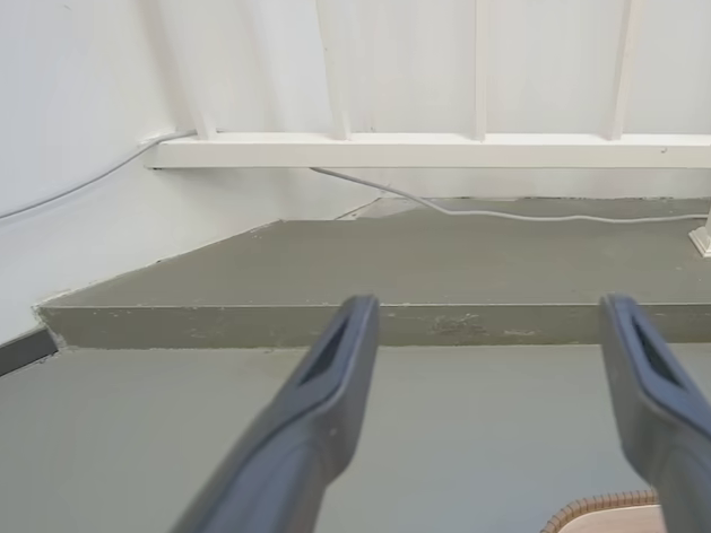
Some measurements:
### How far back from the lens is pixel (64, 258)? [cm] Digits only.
84.5

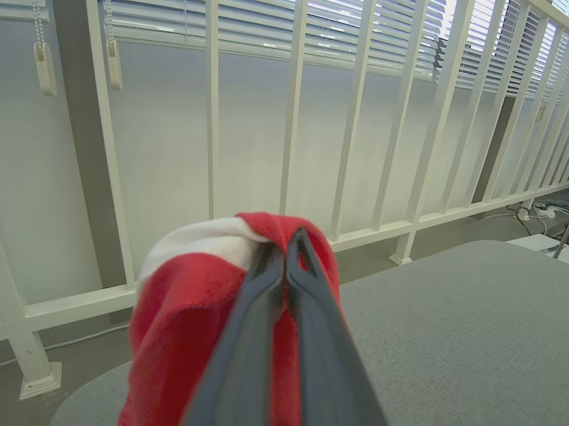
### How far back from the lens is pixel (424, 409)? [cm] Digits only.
27.4

